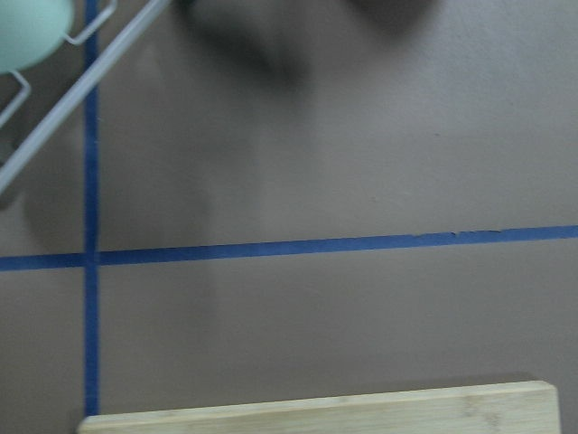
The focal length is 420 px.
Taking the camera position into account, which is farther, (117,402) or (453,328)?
(453,328)

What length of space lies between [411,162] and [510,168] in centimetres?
8.1

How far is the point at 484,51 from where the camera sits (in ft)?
1.110

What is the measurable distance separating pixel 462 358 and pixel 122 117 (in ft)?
1.019

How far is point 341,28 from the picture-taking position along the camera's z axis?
33.0cm

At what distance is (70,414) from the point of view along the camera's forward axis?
28.6 centimetres

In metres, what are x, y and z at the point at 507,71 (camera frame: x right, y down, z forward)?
(0.176, -0.119, 0.338)

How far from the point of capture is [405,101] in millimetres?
329

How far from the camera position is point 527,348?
31.9cm

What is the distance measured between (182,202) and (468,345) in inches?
9.40

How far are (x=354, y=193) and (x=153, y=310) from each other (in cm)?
17.0

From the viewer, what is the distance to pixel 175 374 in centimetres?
29.5

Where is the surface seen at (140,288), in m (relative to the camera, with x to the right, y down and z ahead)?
(-0.106, 0.050, 0.299)

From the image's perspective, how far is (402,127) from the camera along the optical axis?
327 millimetres

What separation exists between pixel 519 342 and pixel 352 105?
0.728ft

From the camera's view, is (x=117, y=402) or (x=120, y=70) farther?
(x=120, y=70)

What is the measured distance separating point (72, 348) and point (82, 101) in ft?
0.580

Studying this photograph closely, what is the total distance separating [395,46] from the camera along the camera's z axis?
0.332 m

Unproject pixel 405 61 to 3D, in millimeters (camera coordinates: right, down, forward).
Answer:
(92, -125, 332)

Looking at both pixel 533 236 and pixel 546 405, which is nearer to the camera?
pixel 546 405

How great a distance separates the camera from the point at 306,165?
0.318 meters
